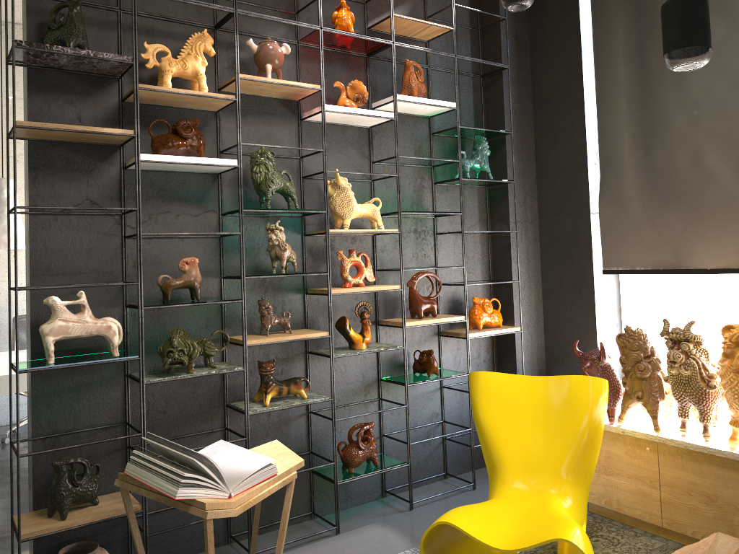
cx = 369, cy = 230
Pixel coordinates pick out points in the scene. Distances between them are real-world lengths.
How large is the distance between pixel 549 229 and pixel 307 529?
98.8 inches

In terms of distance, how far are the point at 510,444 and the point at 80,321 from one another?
202 centimetres

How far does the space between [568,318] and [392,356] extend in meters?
1.29

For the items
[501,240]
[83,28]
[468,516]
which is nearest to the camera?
[468,516]

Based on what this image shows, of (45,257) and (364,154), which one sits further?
(364,154)

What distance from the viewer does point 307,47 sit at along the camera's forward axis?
3.78 metres

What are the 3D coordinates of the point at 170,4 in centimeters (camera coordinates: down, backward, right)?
(-118, -332, -103)

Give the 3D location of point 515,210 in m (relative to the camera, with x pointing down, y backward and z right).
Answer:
(-0.14, -4.32, 0.99)

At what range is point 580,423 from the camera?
2834mm

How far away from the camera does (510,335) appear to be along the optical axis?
4.41 m

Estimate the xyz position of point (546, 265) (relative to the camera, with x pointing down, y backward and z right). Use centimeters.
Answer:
(24, -452, 125)

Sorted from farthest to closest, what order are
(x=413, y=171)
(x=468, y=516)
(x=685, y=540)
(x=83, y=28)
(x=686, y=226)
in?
(x=413, y=171) → (x=686, y=226) → (x=685, y=540) → (x=83, y=28) → (x=468, y=516)

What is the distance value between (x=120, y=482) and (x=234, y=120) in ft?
6.15

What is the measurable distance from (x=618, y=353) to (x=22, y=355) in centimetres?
356

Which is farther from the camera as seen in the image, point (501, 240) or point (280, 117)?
point (501, 240)

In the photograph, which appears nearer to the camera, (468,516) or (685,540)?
(468,516)

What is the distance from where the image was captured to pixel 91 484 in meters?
2.82

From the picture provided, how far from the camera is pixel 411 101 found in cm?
385

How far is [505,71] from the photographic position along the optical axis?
4.47 m

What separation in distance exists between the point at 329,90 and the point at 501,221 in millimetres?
1537

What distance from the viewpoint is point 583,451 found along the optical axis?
2.83 meters

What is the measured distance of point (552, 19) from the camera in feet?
14.6

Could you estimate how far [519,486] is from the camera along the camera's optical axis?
113 inches
